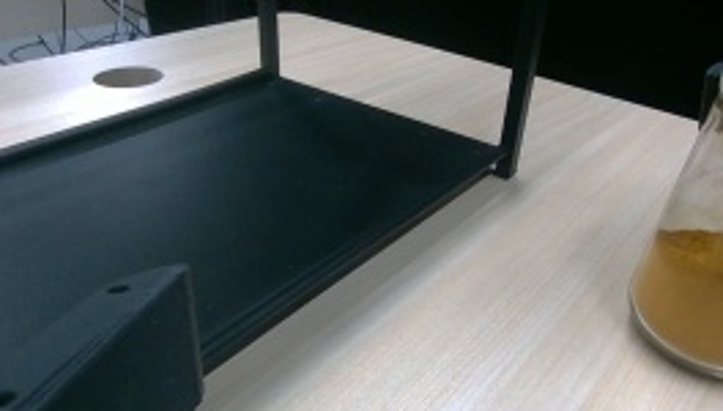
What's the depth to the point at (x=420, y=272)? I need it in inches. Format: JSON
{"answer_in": 9.5}
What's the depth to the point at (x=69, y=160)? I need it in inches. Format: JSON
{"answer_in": 12.2}
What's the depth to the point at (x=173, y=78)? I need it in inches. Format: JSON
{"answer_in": 17.8}
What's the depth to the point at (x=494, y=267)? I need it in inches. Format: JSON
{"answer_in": 9.6}
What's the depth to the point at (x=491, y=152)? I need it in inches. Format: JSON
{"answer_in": 12.1}
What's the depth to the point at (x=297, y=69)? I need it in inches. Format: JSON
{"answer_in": 18.5}
